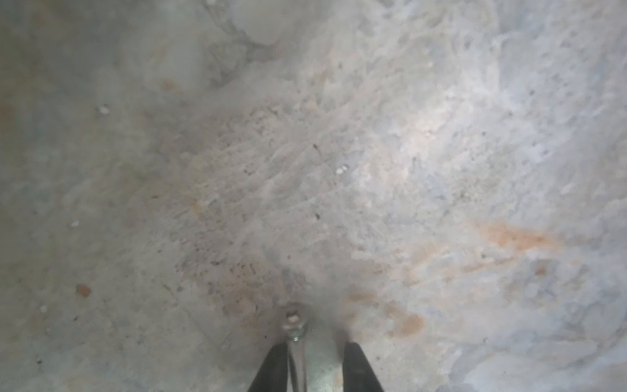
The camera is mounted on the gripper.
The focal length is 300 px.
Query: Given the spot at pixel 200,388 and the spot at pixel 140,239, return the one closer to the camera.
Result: spot at pixel 140,239
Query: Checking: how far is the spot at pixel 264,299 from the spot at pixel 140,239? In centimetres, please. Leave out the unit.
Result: 3.5
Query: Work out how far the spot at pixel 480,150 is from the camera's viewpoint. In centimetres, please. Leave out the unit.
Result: 7.6
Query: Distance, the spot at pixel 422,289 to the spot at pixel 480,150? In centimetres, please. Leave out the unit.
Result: 4.2
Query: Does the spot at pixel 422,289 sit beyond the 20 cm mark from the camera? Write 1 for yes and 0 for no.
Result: 0
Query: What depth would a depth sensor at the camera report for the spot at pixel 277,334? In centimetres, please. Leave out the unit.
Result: 9.2
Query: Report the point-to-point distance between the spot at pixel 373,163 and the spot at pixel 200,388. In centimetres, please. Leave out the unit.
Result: 8.5
